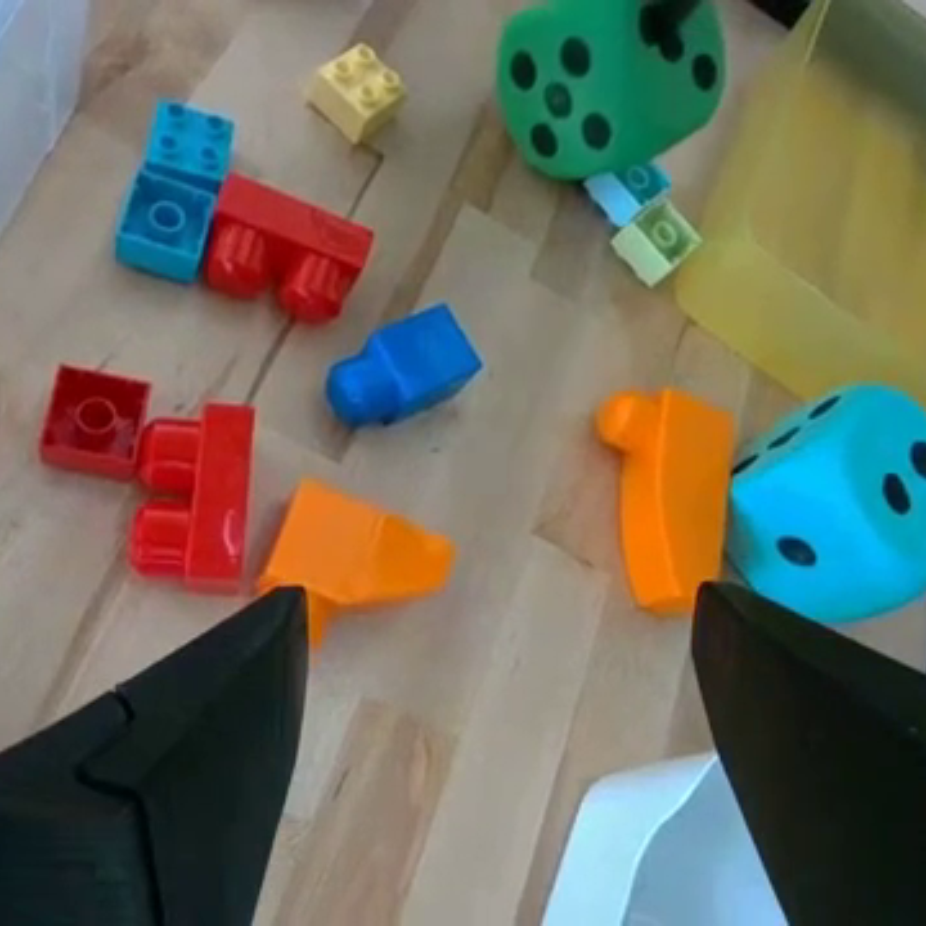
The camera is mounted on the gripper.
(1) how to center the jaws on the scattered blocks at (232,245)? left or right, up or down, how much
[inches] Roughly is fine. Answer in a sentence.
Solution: Lining the jaws up with the scattered blocks at (232,245) requires a translation of 4 inches to the left and 1 inch up.
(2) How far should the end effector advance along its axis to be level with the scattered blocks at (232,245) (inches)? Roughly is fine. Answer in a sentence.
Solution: The approach depth from the fingertips to the scattered blocks at (232,245) is about 9 inches.
